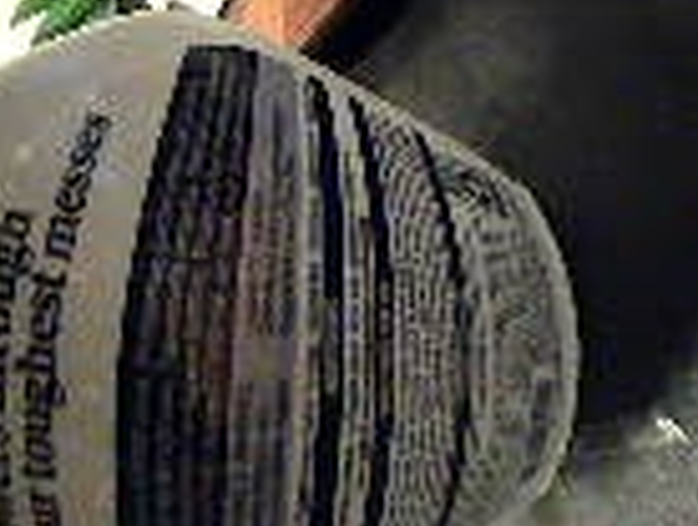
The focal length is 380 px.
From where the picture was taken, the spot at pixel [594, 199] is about 10 centimetres away.
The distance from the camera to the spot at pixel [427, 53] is 16 centimetres.
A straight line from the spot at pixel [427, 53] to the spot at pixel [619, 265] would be 13 centimetres long.
